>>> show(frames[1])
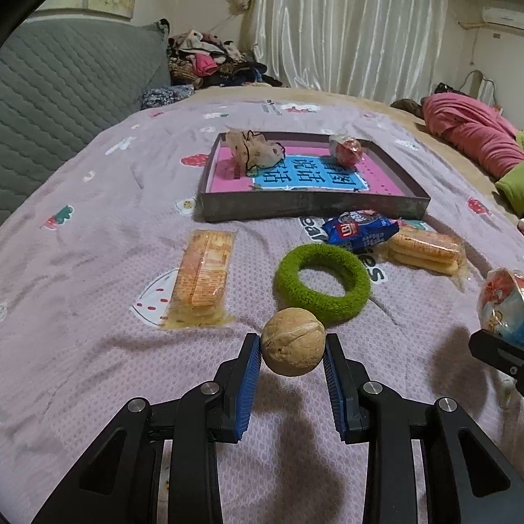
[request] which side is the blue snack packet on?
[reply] right
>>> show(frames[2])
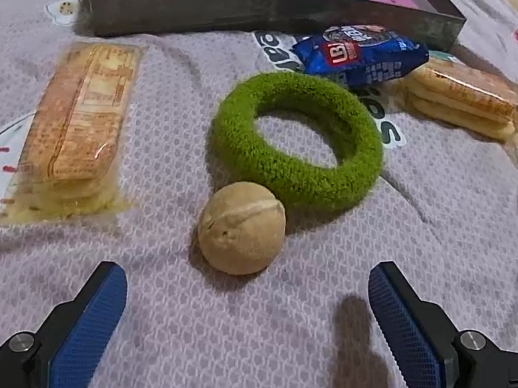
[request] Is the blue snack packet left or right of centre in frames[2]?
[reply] right
